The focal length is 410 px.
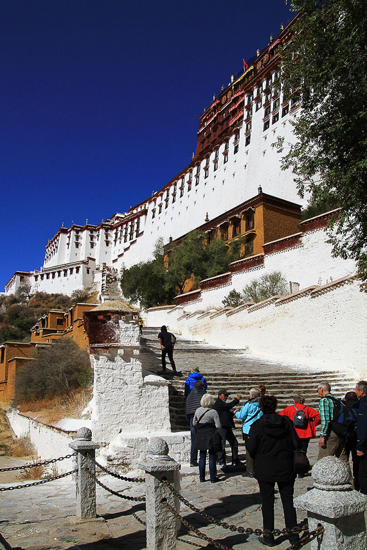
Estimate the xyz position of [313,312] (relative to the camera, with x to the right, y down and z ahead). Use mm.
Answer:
(4399, 1285, 13945)

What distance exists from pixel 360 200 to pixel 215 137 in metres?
47.5

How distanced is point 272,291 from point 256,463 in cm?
1635

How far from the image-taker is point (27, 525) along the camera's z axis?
14.6 ft

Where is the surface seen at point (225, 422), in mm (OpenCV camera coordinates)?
(656, 2287, 6367)

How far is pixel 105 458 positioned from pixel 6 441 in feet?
27.9

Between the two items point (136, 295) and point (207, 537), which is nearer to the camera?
point (207, 537)

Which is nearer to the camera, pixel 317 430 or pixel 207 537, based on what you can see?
pixel 207 537

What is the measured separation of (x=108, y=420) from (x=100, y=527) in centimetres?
258

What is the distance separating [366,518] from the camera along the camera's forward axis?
13.1 ft

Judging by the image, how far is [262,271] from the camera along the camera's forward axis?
2167 centimetres

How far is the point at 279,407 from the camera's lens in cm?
909

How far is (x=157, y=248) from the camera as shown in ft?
139

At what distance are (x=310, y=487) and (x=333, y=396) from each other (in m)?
1.21

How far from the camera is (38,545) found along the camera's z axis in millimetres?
3855

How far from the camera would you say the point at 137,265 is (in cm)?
3891

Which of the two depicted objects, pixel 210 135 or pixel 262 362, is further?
pixel 210 135

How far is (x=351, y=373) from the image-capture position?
485 inches

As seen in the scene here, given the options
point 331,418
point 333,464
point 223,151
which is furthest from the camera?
point 223,151

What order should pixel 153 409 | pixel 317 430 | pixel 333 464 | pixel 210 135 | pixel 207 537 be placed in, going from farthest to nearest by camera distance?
pixel 210 135 → pixel 317 430 → pixel 153 409 → pixel 207 537 → pixel 333 464

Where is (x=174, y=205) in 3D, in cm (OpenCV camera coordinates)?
(-115, -895, 5259)

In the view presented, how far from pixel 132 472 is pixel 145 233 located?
54640 mm

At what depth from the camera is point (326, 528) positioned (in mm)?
2186
